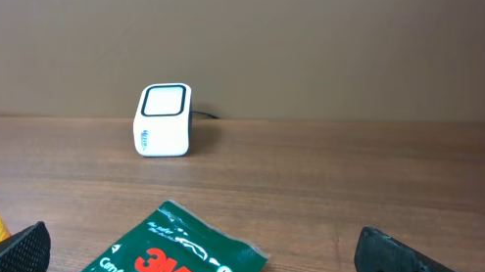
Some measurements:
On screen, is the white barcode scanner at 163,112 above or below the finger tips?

above

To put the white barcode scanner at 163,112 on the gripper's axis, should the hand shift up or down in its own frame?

down

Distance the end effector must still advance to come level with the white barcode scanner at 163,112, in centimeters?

~41.3 centimeters

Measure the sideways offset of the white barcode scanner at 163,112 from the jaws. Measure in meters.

0.068 meters left

